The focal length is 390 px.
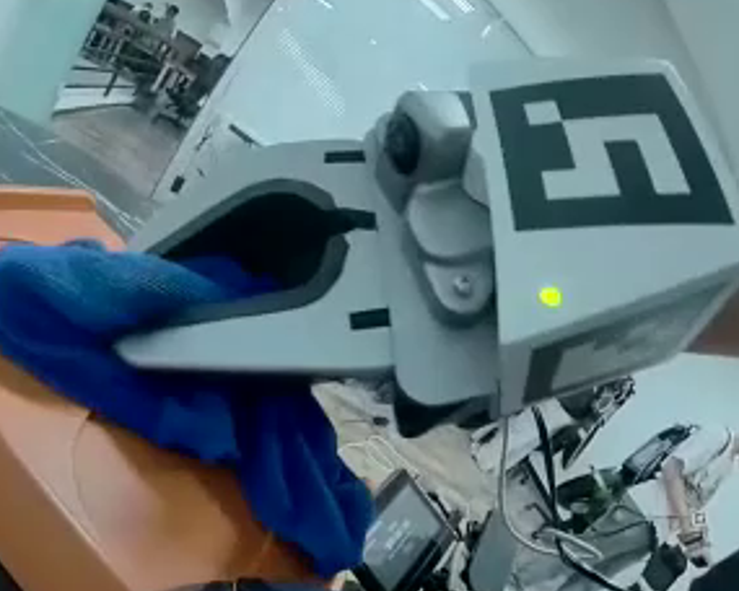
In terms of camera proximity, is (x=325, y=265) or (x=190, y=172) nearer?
(x=325, y=265)

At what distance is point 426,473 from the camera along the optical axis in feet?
7.77

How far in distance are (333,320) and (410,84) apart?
9.345ft

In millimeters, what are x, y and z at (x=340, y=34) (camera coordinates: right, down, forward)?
(-81, -1641, 2395)

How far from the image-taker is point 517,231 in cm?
9.6

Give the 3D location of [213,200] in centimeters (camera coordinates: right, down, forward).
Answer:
(-5.8, -3.9, 14.5)

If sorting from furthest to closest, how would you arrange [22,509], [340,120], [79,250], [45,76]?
[340,120], [45,76], [79,250], [22,509]

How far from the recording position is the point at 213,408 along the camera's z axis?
124mm

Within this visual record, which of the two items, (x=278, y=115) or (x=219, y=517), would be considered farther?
(x=278, y=115)

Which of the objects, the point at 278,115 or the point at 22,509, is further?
the point at 278,115

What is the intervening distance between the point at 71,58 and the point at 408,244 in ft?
9.48

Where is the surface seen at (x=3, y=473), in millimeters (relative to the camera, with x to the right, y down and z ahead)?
(-104, 49, 72)

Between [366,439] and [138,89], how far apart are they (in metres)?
4.06

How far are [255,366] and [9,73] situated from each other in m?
2.36

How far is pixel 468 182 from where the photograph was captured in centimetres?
12.1

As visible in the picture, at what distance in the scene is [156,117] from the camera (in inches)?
144.09

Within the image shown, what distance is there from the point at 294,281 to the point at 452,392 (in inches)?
3.13

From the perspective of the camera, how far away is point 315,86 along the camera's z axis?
2479 mm

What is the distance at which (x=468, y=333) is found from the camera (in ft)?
0.39

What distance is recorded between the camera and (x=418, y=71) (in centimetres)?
257.6

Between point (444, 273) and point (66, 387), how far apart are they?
0.13m

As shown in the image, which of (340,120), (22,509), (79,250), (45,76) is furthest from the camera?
(340,120)

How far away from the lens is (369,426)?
7.347ft
